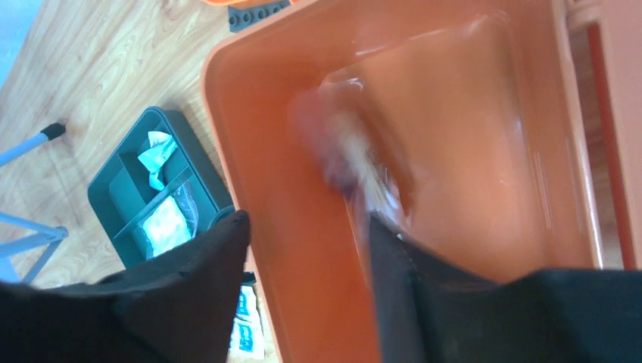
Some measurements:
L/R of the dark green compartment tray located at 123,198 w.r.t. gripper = left
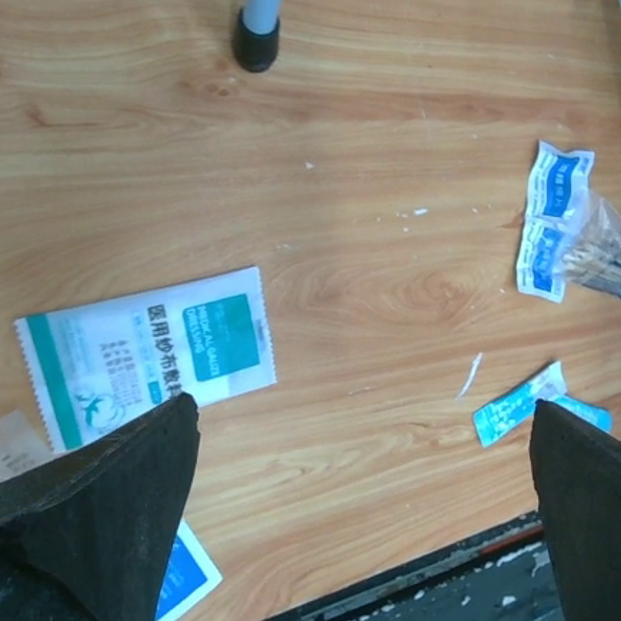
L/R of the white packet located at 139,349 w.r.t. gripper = left
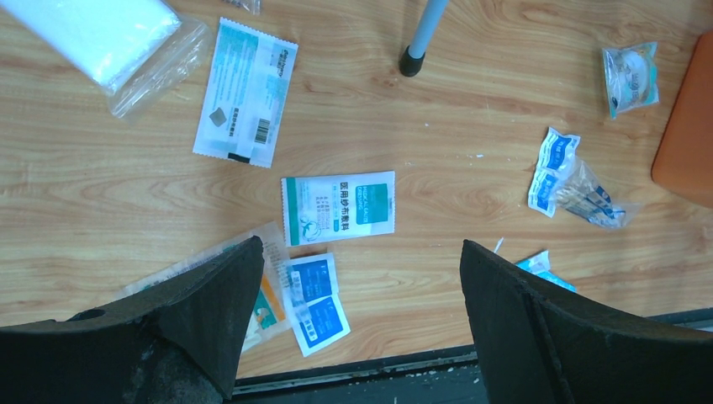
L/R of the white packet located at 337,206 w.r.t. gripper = left
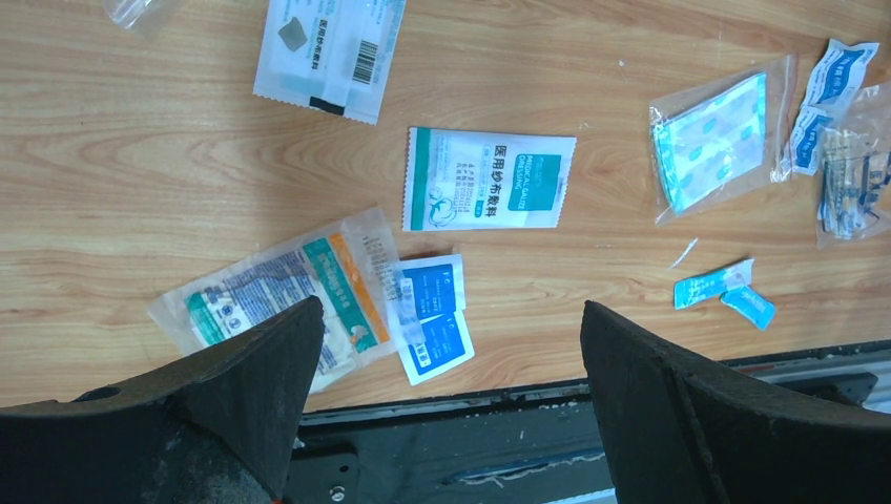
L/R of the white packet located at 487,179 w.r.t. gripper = right
